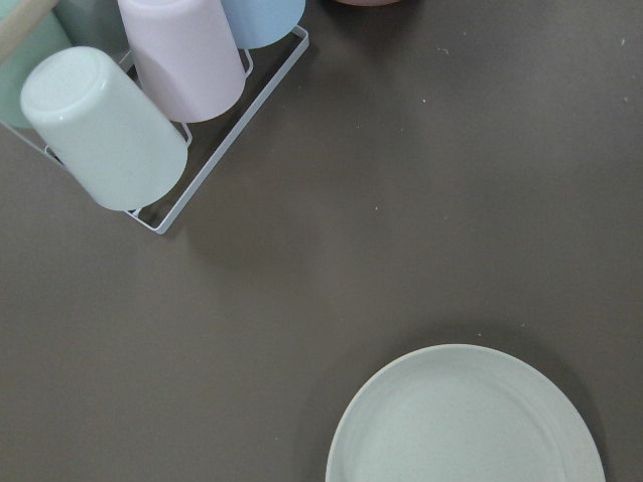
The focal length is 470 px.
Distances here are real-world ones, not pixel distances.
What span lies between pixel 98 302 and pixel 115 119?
18.9 centimetres

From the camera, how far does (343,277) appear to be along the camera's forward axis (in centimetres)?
39.5

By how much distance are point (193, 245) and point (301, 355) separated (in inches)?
5.25

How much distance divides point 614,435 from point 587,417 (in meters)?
0.024

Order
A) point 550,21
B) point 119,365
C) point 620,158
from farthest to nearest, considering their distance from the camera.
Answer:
1. point 550,21
2. point 620,158
3. point 119,365

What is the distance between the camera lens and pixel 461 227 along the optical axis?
40.1 cm

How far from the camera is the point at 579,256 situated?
39.1 centimetres

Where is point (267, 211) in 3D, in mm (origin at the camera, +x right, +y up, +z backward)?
(-47, 26, -410)

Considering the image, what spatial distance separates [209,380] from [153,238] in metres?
0.131

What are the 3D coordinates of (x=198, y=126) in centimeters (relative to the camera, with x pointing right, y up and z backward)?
(-11.2, 10.4, -42.7)

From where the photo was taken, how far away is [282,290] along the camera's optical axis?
1.293 ft

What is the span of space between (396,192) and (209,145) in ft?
0.567

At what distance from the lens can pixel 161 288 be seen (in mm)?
398

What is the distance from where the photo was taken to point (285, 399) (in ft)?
1.227

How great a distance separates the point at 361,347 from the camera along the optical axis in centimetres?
38.1

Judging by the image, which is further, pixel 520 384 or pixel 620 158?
pixel 620 158

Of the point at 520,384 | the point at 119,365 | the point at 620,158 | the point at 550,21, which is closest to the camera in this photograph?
the point at 520,384

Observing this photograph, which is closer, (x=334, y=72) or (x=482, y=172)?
(x=482, y=172)

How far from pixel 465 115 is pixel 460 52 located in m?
0.064

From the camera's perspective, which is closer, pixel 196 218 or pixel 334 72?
pixel 196 218

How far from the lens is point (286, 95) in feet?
1.427

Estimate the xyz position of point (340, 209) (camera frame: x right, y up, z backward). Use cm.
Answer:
(1.6, 2.7, -40.8)

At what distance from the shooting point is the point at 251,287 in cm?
39.5
